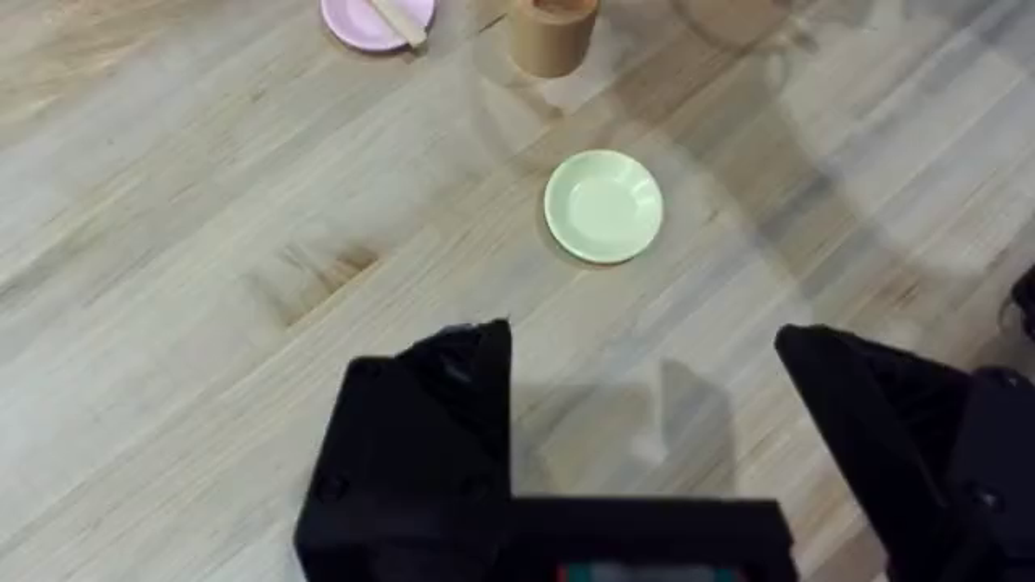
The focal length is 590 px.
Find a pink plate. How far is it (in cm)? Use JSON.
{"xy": [358, 25], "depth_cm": 42.0}
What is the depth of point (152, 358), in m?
0.367
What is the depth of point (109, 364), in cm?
36.5
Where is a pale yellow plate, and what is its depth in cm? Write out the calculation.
Pixel: (605, 207)
Endpoints: (545, 206), (662, 206)
Size in pixels = 662 − 545 = 117 px
Real size ≈ 7.8 cm
Distance from the camera = focal length × real size ÷ size in pixels = 590 × 7.8 ÷ 117 = 39.3 cm
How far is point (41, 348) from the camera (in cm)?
36.5
